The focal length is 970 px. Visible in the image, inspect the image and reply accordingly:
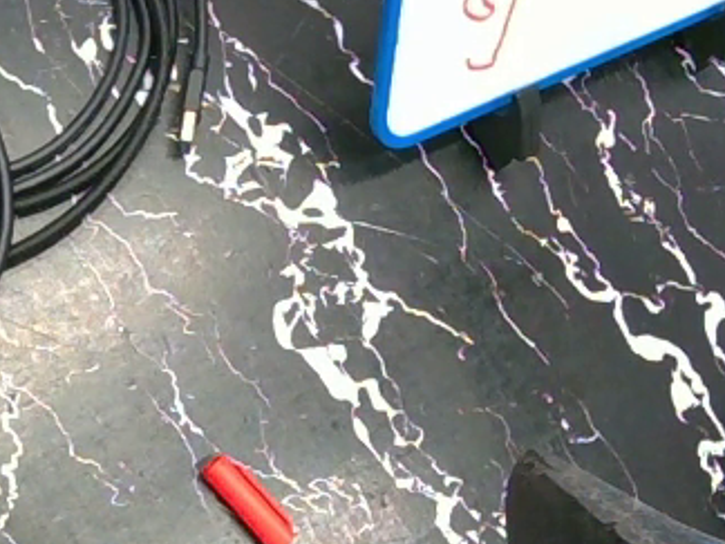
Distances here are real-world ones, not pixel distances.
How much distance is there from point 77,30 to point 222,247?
10.4cm

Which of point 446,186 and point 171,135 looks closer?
point 171,135

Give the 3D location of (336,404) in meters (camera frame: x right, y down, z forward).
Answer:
(-0.011, 0.053, 0.388)

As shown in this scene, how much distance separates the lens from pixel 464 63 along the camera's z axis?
405 millimetres

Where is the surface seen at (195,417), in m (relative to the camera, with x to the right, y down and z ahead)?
(-0.064, 0.055, 0.360)

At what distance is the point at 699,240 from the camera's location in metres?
0.50

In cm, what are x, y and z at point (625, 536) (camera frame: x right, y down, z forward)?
(2.8, 2.9, 10.7)

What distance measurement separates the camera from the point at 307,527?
0.37 m

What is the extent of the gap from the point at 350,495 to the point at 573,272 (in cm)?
15.6

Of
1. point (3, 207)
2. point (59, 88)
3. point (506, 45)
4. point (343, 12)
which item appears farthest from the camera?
point (343, 12)

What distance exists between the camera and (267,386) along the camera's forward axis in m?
0.38

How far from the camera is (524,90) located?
437 mm

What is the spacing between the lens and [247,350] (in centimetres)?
37.7

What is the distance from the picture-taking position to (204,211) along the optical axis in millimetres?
385

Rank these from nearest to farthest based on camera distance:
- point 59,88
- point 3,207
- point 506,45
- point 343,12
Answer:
point 3,207, point 59,88, point 506,45, point 343,12

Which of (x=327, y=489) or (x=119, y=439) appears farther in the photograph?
(x=327, y=489)

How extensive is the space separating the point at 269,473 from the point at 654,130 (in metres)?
0.27

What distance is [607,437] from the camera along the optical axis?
44.2 centimetres

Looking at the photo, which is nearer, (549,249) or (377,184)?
(377,184)

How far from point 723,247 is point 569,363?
0.390 feet

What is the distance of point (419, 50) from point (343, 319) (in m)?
0.11

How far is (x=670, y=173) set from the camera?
19.82 inches

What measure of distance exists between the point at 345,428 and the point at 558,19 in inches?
7.69
